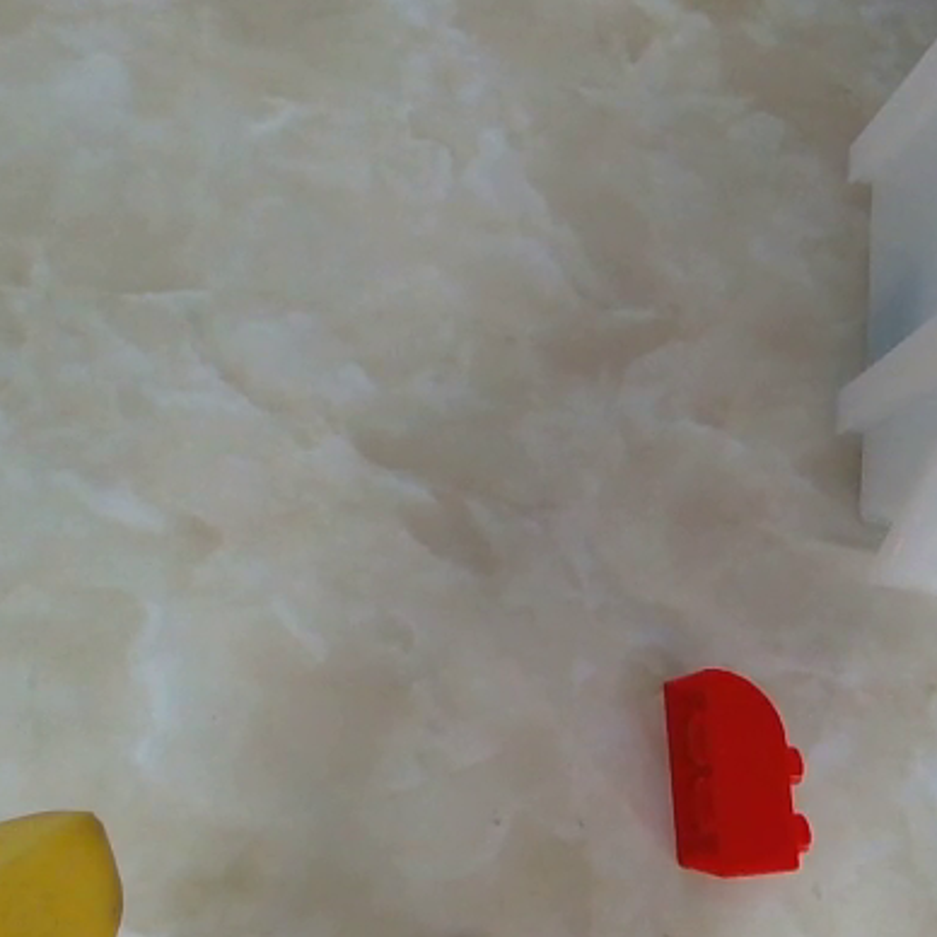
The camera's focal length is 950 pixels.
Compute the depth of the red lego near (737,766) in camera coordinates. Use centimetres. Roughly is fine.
22
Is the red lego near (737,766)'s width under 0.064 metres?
yes
